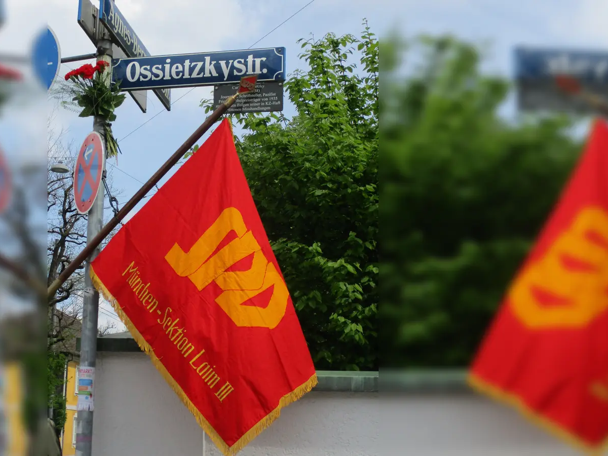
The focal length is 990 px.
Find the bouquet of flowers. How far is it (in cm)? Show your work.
Position in the image: (97, 97)
Endpoints: (85, 65), (116, 154)
Apparent span = √((116 - 85)² + (154 - 65)²) = 94 px
True span ≈ 47.1 cm
Depth = focal length × true span / apparent span = 990 × 47.1 / 94 = 496.1 cm
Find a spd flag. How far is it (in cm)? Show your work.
Position in the image: (210, 297)
Endpoints: (173, 175), (251, 438)
Apparent span = √((251 - 173)² + (438 - 175)²) = 274 px
True span ≈ 117.8 cm
Depth = focal length × true span / apparent span = 990 × 117.8 / 274 = 425.6 cm
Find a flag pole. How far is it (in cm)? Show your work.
Position in the image: (146, 188)
Endpoints: (46, 292), (254, 76)
Apparent span = √((254 - 46)² + (292 - 76)²) = 300 px
True span ≈ 140.3 cm
Depth = focal length × true span / apparent span = 990 × 140.3 / 300 = 463.0 cm
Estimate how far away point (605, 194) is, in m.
2.347
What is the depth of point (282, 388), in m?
4.152
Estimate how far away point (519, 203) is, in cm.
230.3
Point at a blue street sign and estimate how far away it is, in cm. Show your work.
Position in the image: (199, 69)
Endpoints: (111, 74), (285, 63)
Apparent span = √((285 - 111)² + (74 - 63)²) = 174 px
True span ≈ 85.4 cm
Depth = focal length × true span / apparent span = 990 × 85.4 / 174 = 485.9 cm
